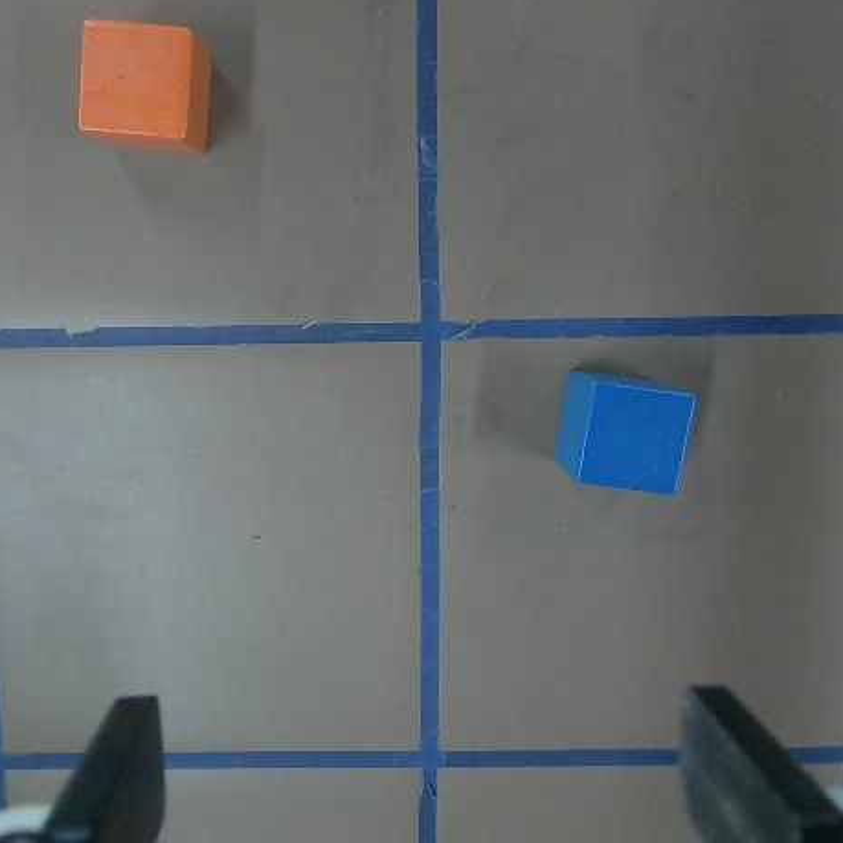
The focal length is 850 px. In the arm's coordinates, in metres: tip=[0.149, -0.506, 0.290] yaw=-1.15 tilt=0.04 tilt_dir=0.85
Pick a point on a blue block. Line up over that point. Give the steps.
Blue block: at (625, 430)
Spot straight below the gripper: (386, 469)
Offset right in the image ≈ 0.110 m
Offset up in the image ≈ 0.024 m
Image right, in the arm's axes = (cos(yaw), sin(yaw)) = (cos(-1.15), sin(-1.15)) = (0.408, -0.913)
Image up, in the arm's axes = (-sin(yaw), cos(yaw)) = (0.913, 0.408)
Move = offset right × image right + offset up × image up = 0.110 × (0.408, -0.913) + 0.024 × (0.913, 0.408) = (0.067, -0.091) m
Target = tip + move = (0.149, -0.506) + (0.067, -0.091) = (0.216, -0.597) m
Length of the move = √(0.067² + (-0.091)²) = 0.113 m
Lined up already (within 0.02 m)? 0.113 ≥ 0.02, so no
